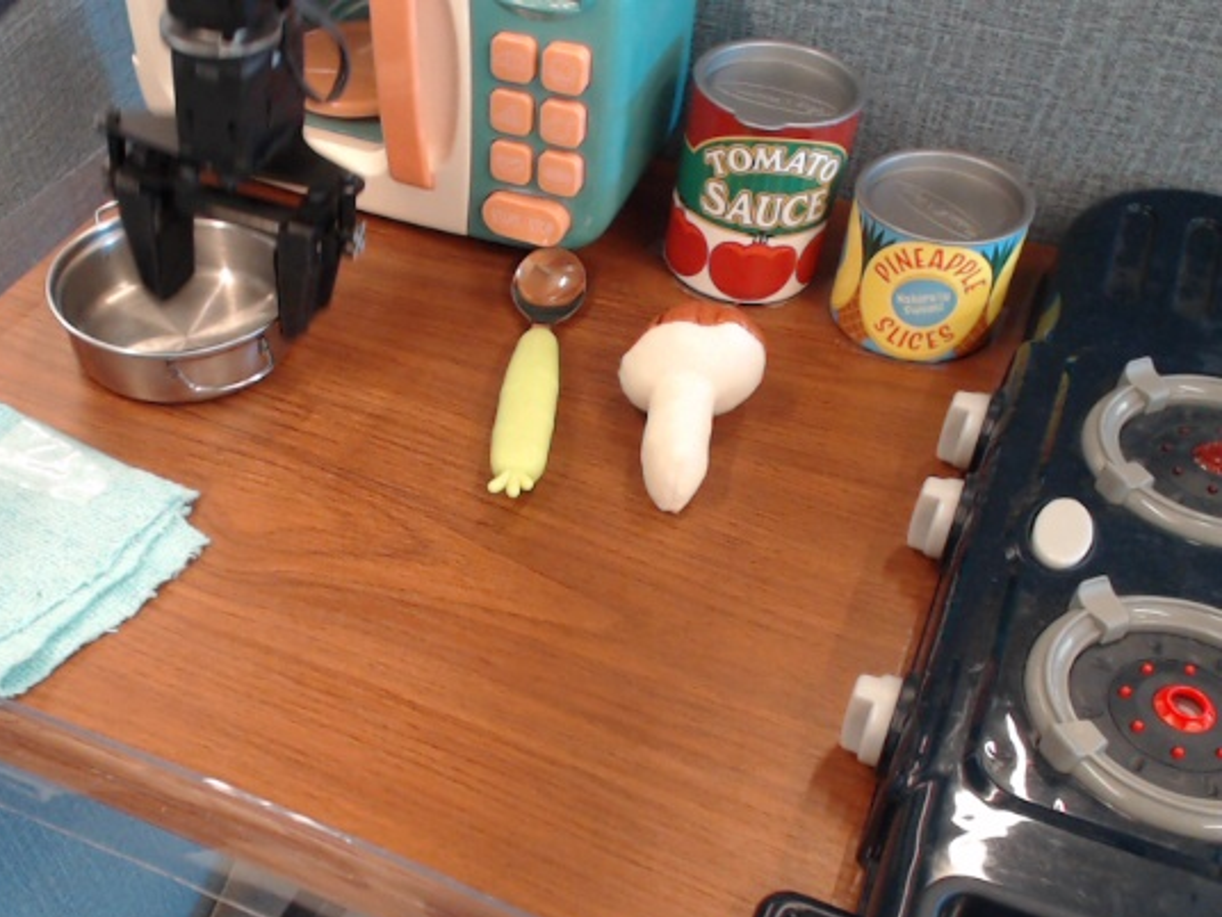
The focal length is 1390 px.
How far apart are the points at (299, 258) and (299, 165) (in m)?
0.03
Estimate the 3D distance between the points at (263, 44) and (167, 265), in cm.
10.6
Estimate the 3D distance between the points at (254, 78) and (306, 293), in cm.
7.7
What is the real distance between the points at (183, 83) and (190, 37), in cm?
1.9
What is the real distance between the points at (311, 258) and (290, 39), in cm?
7.6
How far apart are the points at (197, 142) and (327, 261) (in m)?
0.06
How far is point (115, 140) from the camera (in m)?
0.51
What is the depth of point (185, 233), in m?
0.54
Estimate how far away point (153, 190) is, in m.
0.51
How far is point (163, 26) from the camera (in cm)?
46.3
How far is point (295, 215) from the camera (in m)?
0.49
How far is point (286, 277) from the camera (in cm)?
50.4
